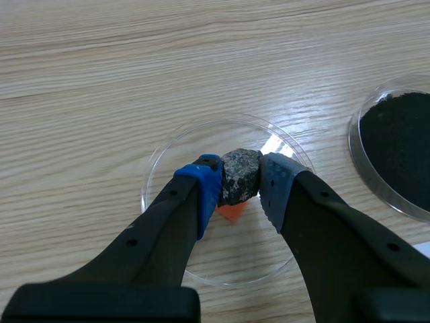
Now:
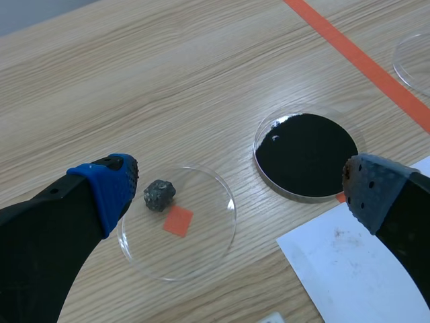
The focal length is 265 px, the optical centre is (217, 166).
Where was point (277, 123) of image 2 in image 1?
[389, 97]
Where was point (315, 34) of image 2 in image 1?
out of view
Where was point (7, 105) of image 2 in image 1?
out of view
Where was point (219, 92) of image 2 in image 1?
[313, 34]
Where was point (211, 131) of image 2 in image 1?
[295, 83]
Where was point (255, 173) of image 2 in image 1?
[346, 156]
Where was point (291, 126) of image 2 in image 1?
[408, 105]
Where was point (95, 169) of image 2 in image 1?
on the gripper
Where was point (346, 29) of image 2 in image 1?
out of view
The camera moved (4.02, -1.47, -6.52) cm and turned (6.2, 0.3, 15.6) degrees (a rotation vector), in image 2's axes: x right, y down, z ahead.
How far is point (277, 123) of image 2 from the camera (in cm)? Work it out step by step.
In image 1: (389, 97)
Lens distortion: small
Without the rotation = (389, 97) rotated by (-6.2, -0.3, -15.6) degrees = (362, 85)
Disparity in x = 362 - 277 = 85 px
Pixels from centre = 362 - 217 = 145 px
Depth = (focal length * move right - pixels from centre * move ahead) / disparity = (265 * 4.02 - 145 * (-6.52)) / 85 = (1065.3 - (-945.4)) / 85 = 2010.7 / 85 = 23.7 cm
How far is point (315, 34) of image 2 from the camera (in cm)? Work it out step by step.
In image 1: out of view, so can't triangulate
Depth ~ 28.6 cm
